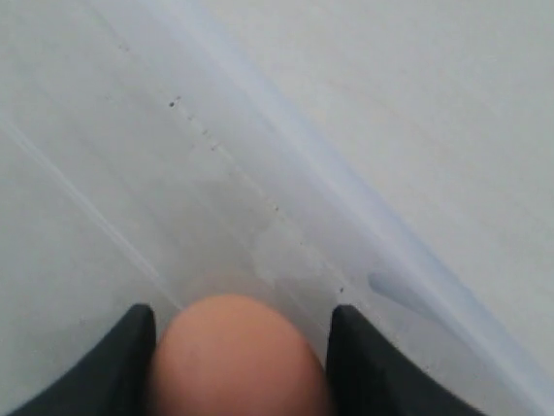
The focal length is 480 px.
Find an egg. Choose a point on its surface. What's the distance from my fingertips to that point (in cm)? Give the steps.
Where the fingertips would meet: pixel (244, 340), depth: about 12.0 cm
Egg: pixel (239, 394), depth: about 9.2 cm
Forward = object depth - fingertip depth = 9.2 - 12.0 = -2.8 cm
Right of the fingertips: about -0.1 cm
Down from the fingertips: about 0.3 cm
Distance = sqrt(forward^2 + right^2 + down^2) = sqrt((-2.8)^2 + (-0.1)^2 + 0.3^2) = 2.8 cm
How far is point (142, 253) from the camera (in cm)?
13.5
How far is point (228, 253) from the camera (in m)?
0.137
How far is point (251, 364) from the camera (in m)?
0.095
